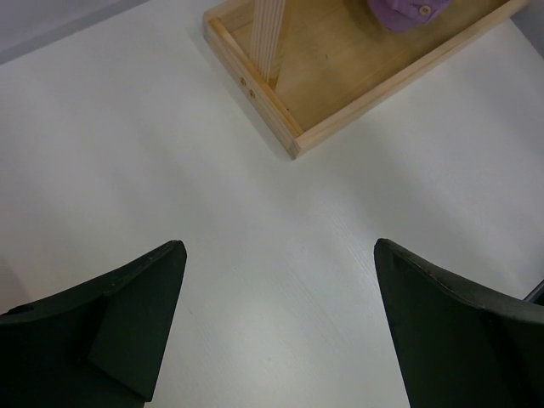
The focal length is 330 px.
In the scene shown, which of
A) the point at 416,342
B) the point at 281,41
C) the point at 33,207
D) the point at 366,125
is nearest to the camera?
the point at 416,342

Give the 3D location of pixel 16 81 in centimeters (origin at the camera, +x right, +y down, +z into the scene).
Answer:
(-35.7, -17.0, 45.2)

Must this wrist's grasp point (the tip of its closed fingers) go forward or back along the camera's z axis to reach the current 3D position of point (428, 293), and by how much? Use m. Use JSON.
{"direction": "back", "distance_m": 0.055}

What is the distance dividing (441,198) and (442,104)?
163 mm

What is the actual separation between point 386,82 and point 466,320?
1.550 ft

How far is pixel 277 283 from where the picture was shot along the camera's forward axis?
450 mm

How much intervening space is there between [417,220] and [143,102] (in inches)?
17.29

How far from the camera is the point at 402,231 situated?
49.2 centimetres

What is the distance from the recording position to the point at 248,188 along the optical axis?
470 mm

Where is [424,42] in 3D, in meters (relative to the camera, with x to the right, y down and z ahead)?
(0.253, -0.278, 0.562)

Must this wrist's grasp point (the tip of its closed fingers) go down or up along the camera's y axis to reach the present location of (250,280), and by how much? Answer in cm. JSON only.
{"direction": "down", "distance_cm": 8.3}

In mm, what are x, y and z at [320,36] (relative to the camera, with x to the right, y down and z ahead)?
(72, -271, 533)

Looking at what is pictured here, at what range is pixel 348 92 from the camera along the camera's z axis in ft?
1.70

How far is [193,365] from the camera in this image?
1.359 feet

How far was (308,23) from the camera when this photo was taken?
1.754 ft

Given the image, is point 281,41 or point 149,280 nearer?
point 149,280

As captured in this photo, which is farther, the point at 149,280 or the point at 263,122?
the point at 263,122

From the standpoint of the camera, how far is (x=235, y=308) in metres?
0.43

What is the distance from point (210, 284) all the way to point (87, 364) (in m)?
0.37

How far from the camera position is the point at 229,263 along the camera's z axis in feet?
1.46

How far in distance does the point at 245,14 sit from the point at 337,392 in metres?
0.55

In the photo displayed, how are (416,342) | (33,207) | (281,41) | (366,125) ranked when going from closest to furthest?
1. (416,342)
2. (281,41)
3. (33,207)
4. (366,125)

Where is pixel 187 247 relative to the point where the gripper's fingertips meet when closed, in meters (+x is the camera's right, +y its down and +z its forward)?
(-0.119, 0.038, 0.292)

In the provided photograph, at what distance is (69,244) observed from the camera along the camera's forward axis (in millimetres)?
420

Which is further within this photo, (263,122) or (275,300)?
(263,122)

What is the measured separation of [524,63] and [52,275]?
82.5 cm

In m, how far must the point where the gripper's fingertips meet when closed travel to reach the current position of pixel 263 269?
0.31
